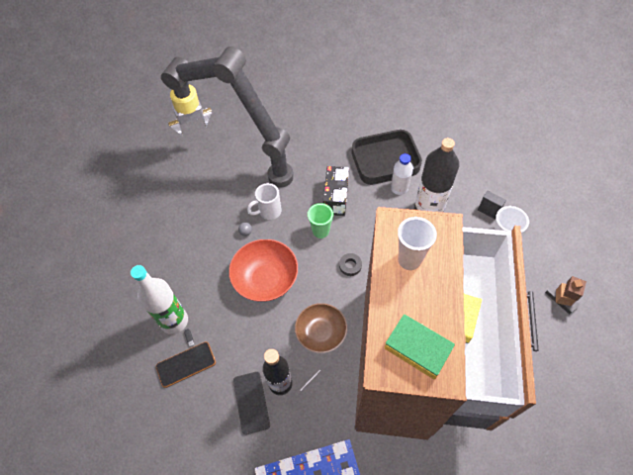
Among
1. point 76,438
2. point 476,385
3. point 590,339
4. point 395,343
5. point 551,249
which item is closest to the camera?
point 395,343

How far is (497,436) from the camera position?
123.7 cm

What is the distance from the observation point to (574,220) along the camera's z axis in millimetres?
1530

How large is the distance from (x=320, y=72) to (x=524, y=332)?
4.102ft

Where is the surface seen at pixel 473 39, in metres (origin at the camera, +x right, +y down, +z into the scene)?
(0.582, -0.737, 1.929)

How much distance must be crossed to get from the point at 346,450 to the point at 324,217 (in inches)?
24.84

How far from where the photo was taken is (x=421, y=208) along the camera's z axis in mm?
1491

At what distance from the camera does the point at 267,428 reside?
1.256 m

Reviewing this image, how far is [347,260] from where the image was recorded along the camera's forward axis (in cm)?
147.5

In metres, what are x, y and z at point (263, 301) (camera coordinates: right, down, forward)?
(-0.140, 0.169, 1.375)

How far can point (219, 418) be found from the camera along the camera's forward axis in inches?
50.23

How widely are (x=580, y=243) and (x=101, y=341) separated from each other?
1.358 meters

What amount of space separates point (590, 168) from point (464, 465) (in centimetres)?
99.4

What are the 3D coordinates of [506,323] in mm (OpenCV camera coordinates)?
(374, 168, 1019)

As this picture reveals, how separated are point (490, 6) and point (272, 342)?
1559 mm

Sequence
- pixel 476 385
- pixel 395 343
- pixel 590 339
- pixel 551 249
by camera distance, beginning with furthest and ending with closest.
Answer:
pixel 551 249, pixel 590 339, pixel 476 385, pixel 395 343

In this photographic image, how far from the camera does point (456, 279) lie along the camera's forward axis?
98.8 cm

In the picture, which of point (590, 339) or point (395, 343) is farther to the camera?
point (590, 339)

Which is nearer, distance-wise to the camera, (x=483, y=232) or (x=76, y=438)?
(x=483, y=232)

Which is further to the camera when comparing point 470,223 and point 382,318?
point 470,223

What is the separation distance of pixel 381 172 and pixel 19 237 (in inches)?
43.80

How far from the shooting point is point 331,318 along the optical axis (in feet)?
4.558

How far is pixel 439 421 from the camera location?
1040 mm
